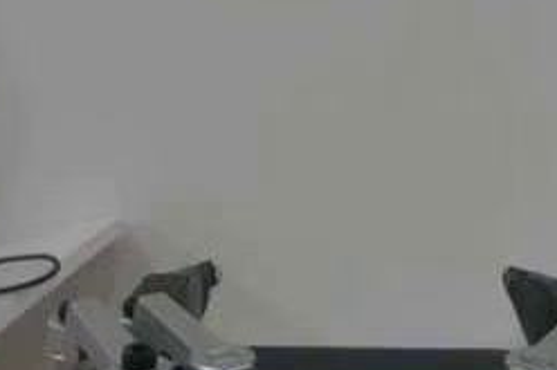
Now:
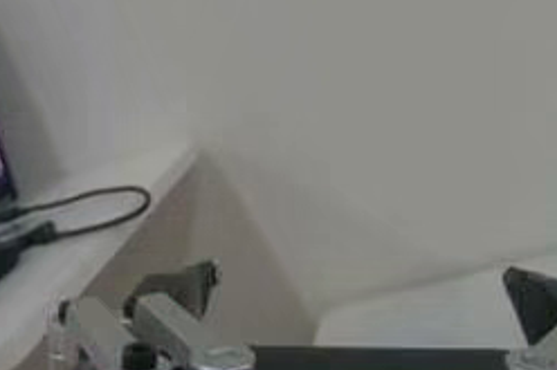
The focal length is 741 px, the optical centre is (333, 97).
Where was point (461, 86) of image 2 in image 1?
[386, 181]
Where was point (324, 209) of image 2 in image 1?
[243, 298]
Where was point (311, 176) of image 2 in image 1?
[232, 262]
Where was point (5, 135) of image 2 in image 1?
out of view
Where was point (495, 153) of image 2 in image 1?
[415, 251]
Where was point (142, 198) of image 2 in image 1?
[52, 266]
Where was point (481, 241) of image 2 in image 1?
[398, 341]
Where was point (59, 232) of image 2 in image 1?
out of view
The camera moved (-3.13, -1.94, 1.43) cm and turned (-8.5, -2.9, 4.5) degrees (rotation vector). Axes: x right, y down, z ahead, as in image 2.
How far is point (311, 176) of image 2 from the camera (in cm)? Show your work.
Match in image 1: (232, 262)
Lens distortion: small
With the camera's turn undone = (232, 262) rotated by (8.5, 2.9, -4.5) degrees = (280, 155)
Parallax in x = 280 - 311 = -31 px
Pixels from centre = 280 - 333 = -53 px
Depth = (focal length × move right - pixels from centre × move ahead) / parallax = (741 × (-3.13) - (-53) × 1.43) / (-31) = (-2319.33 - (-75.79)) / (-31) = -2243.54 / (-31) = 72.4 cm
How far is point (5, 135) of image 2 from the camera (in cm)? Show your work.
Match in image 1: out of view, so can't triangulate
Estimated depth ≈ 76.8 cm
